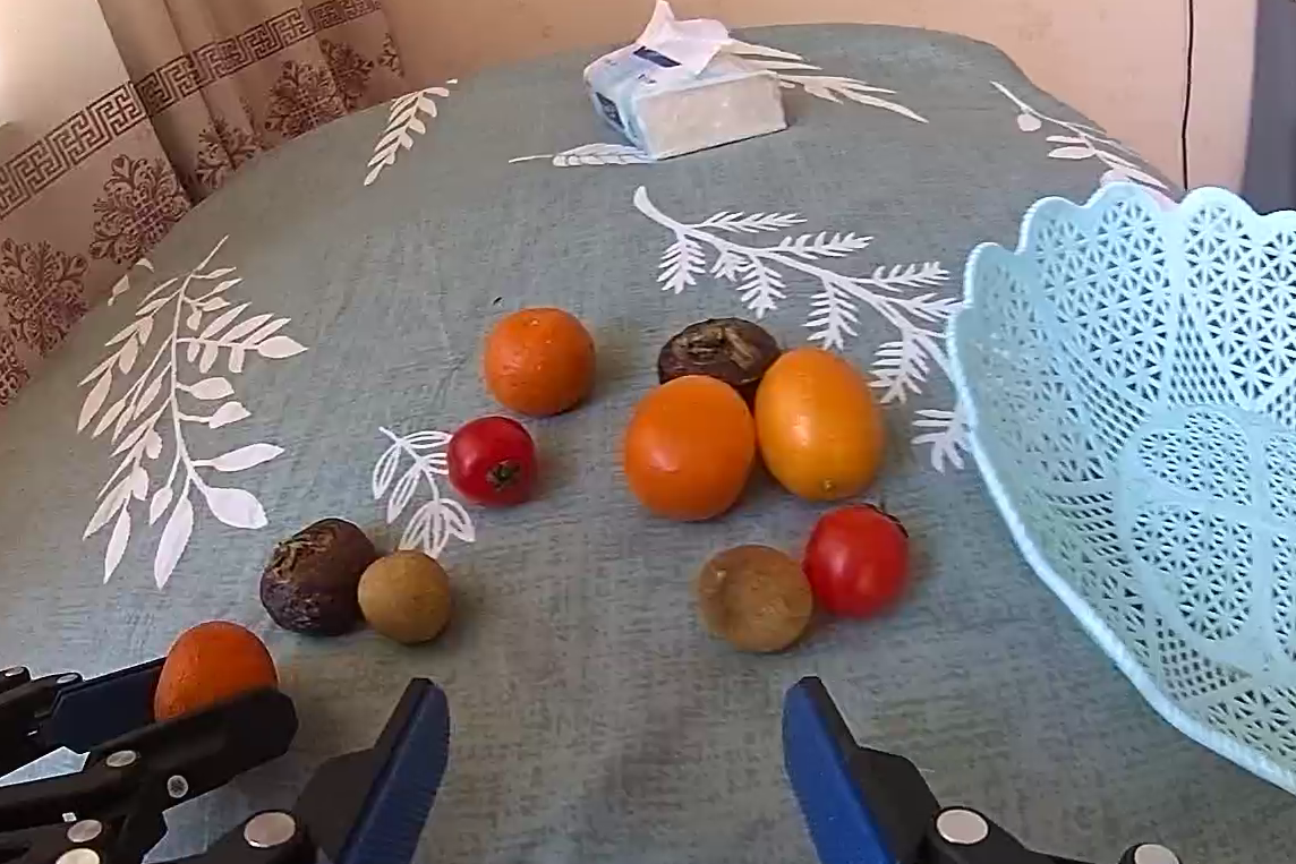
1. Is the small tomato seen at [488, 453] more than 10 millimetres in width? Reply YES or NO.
YES
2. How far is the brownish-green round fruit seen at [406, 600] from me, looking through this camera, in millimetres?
179
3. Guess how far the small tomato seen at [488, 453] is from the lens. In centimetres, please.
20.6
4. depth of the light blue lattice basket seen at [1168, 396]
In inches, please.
6.9
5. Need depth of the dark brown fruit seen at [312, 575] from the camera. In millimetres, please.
191
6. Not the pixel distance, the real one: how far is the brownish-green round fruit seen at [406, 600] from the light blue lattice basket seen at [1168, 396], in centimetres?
24.9
